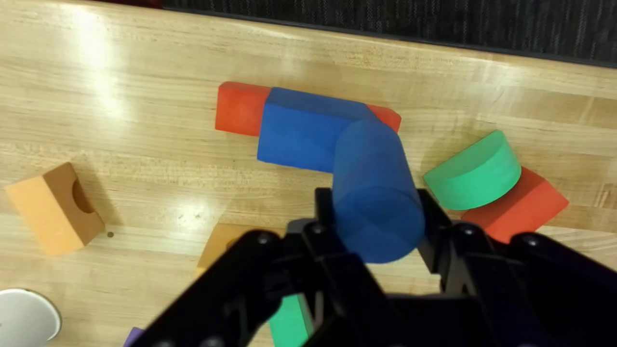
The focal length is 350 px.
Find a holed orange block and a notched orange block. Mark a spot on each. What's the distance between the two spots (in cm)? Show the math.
Holed orange block: pixel (217, 243), depth ≈ 32.6 cm
Notched orange block: pixel (55, 207), depth ≈ 31.3 cm
Offset across the image ≈ 14.4 cm
Depth offset = 32.6 − 31.3 = 1.3 cm
Total distance = √(offset across the image² + depth offset²) = √(14.4² + 1.3²) = 14.5 cm
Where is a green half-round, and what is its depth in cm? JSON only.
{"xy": [475, 174], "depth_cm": 30.0}
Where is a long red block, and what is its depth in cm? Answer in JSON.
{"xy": [241, 108], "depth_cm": 27.6}
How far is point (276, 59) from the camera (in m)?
0.31
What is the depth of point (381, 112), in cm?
29.1
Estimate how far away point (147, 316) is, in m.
0.40
